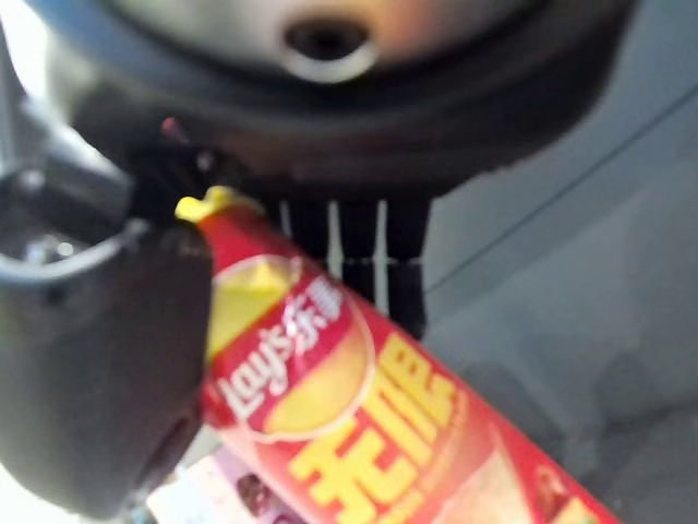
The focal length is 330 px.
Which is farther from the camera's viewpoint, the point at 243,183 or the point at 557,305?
the point at 557,305

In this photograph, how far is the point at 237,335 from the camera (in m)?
0.074

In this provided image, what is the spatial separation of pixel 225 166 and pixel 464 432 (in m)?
0.081

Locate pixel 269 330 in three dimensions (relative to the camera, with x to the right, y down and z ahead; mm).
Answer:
(-18, 13, 75)

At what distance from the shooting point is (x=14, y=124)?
0.079 meters

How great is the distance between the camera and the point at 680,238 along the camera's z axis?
0.233 metres

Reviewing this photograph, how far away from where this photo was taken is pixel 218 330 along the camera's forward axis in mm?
73

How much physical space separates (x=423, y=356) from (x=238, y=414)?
0.048 metres

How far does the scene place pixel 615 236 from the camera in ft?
0.840

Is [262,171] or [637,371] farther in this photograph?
[637,371]

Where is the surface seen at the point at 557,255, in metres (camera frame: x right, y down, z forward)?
(0.181, -0.015, 0.284)

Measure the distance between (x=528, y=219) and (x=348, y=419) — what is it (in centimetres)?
28.0

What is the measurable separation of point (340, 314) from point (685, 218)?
0.286 metres

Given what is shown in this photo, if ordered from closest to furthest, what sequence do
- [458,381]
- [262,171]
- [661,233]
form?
[262,171] < [458,381] < [661,233]

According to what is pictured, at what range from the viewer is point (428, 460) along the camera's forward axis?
2.98 inches

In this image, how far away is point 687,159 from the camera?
0.220m

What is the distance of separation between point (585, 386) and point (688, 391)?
0.069 meters

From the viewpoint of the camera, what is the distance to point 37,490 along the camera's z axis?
0.061 metres

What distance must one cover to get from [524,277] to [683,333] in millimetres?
115

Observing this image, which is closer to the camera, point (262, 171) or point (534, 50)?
point (534, 50)

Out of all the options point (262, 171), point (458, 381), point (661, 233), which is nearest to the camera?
point (262, 171)

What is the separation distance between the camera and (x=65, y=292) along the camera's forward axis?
4.4 centimetres

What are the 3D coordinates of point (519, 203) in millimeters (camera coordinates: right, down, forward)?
(152, -62, 291)
